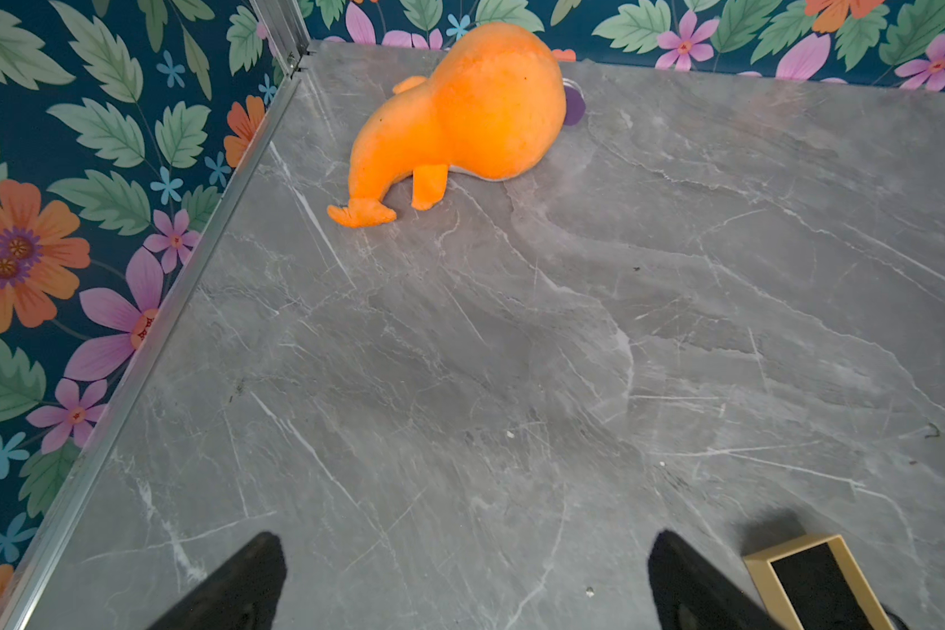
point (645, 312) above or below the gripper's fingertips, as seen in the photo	above
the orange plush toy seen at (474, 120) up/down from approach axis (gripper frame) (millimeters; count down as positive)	-94
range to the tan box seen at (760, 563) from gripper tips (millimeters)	235
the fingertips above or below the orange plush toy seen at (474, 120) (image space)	below
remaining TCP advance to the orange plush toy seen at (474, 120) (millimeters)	281
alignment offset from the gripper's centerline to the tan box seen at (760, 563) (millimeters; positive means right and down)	(175, 132)
